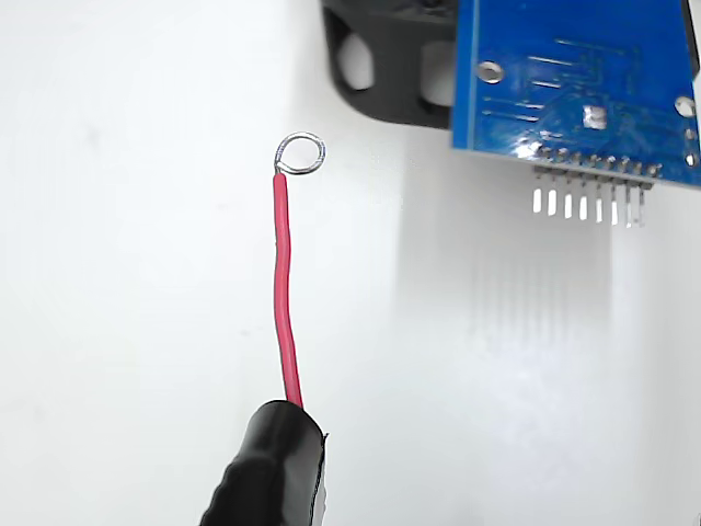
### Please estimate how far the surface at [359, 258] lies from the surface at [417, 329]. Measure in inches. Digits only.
1.5

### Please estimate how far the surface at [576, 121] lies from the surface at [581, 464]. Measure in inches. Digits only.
5.1

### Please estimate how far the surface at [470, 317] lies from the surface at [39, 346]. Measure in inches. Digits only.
7.3

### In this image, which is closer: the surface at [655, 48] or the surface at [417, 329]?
surface at [655, 48]

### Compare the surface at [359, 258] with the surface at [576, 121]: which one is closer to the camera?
surface at [576, 121]

